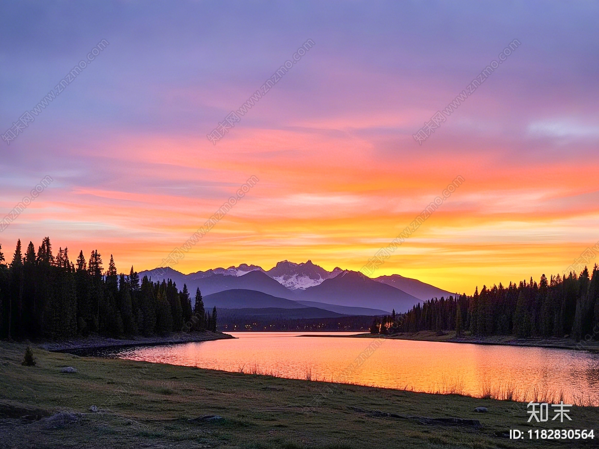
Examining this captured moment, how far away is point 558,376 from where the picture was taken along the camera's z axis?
179ft

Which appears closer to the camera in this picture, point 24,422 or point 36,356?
point 24,422

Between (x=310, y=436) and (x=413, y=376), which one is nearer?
(x=310, y=436)

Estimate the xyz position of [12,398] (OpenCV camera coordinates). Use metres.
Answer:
(-13.17, 7.99, 21.55)

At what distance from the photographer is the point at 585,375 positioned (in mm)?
55562

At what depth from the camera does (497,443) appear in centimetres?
1812

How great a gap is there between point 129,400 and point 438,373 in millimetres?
43692

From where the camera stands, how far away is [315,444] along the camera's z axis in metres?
16.6

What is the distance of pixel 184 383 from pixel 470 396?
2086 cm

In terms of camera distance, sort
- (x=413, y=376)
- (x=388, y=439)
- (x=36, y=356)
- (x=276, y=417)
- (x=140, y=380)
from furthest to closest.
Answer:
(x=413, y=376) → (x=36, y=356) → (x=140, y=380) → (x=276, y=417) → (x=388, y=439)

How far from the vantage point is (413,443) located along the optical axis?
1731cm

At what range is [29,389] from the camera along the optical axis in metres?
24.1

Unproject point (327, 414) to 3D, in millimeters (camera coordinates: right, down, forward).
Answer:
(1348, 9291, 23031)

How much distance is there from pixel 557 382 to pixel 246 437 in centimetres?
4211

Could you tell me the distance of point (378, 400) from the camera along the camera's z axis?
29.2 meters

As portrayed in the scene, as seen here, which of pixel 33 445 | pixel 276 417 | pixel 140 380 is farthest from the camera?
pixel 140 380

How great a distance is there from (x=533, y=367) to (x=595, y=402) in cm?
3435

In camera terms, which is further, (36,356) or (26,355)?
(36,356)

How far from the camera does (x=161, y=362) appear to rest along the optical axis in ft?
218

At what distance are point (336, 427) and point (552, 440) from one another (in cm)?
880

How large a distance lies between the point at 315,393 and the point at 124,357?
174ft

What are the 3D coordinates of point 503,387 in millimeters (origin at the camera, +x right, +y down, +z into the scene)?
(19745, 15756, 45531)

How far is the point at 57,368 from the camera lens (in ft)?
115
